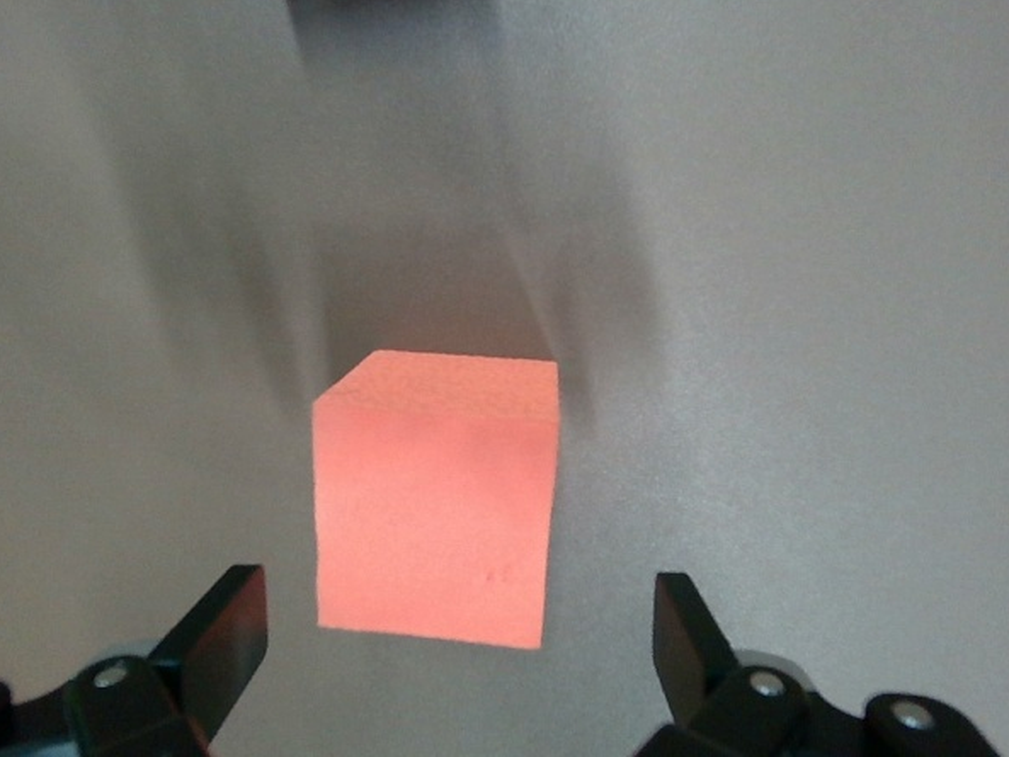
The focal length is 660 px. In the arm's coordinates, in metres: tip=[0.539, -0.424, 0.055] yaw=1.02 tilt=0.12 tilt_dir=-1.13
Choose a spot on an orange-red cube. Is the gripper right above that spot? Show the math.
Orange-red cube: at (438, 500)
Going straight down, the gripper lands at: (462, 598)
Offset right in the picture ≈ -0.005 m
Offset up in the picture ≈ 0.026 m
Picture right, in the arm's axes = (cos(yaw), sin(yaw)) = (cos(1.02), sin(1.02)) = (0.523, 0.852)
Picture up, in the arm's axes = (-sin(yaw), cos(yaw)) = (-0.852, 0.523)
Move = offset right × picture right + offset up × picture up = -0.005 × (0.523, 0.852) + 0.026 × (-0.852, 0.523) = (-0.025, 0.009) m
Goal = tip + move = (0.539, -0.424) + (-0.025, 0.009) = (0.514, -0.415) m
Distance to move = √((-0.025)² + 0.009²) = 0.027 m
Lined up (within 0.02 m)? 0.027 ≥ 0.02, so no
